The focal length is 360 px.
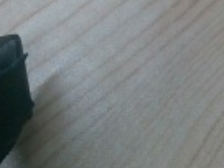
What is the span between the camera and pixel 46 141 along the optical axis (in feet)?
0.325

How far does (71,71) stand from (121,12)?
0.023 metres

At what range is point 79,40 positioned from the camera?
10.7 cm

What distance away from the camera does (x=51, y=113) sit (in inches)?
3.99

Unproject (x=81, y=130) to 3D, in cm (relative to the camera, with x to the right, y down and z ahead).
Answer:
(-0.8, 1.2, 9.8)

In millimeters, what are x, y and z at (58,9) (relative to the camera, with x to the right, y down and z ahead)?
(-16, -23, 111)

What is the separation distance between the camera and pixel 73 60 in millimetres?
105

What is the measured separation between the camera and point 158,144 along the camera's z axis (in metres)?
0.094

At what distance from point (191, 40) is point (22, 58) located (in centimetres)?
4.6

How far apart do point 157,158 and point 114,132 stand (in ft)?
0.043

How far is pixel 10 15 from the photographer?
0.113m

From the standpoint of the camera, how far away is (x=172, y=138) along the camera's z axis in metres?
0.094

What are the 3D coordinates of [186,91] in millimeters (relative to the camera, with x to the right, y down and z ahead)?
(21, 2, 97)

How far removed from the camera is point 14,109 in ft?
0.276

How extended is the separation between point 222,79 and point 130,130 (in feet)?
0.094

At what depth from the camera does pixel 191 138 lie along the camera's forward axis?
9.3cm

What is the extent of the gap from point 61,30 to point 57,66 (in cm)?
1.1
